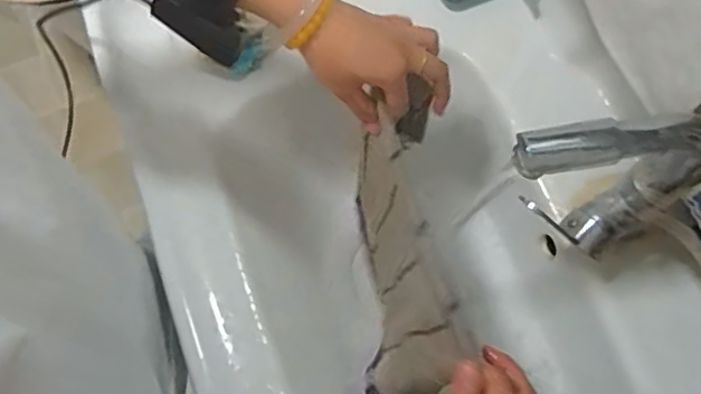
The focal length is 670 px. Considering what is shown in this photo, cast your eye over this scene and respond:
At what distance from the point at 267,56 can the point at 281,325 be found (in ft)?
0.886

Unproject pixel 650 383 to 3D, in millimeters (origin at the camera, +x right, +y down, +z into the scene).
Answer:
(253, 157, 558)

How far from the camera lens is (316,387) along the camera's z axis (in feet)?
2.126

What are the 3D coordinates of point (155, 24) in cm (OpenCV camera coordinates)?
(-19.0, -16.9, 65.7)

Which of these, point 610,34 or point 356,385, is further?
point 356,385

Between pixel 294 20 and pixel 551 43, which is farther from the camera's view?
pixel 551 43

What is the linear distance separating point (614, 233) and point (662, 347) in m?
0.108

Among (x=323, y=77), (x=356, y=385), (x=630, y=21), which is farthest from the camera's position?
(x=356, y=385)

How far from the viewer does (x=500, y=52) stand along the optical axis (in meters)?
0.674

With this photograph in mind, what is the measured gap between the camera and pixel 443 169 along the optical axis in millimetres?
680

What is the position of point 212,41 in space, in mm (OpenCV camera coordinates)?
(-104, -117, 508)

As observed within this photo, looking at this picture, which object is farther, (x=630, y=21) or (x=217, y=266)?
(x=217, y=266)

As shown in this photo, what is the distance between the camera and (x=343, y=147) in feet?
2.265

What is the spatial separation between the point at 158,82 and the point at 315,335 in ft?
0.975

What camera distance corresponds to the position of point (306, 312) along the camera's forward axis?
0.680 meters

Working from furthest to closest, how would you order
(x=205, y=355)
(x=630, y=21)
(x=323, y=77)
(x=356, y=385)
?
1. (x=356, y=385)
2. (x=205, y=355)
3. (x=323, y=77)
4. (x=630, y=21)

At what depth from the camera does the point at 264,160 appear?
0.690 meters

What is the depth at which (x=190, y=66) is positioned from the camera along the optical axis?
2.184ft

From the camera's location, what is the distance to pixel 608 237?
0.531m

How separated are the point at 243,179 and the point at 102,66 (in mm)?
174

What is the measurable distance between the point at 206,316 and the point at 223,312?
1.5 centimetres

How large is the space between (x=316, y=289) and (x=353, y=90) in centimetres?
25.1

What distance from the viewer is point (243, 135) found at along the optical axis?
0.683m
